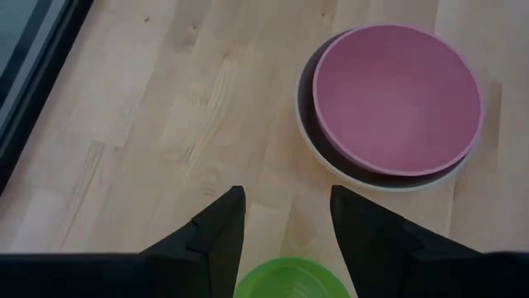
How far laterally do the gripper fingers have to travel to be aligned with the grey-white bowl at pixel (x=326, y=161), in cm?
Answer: right by 4.4 cm
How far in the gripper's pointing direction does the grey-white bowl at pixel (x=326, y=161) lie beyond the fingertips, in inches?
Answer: about 5.1 in
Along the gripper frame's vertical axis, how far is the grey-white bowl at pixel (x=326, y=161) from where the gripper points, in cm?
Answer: down by 3.6 cm
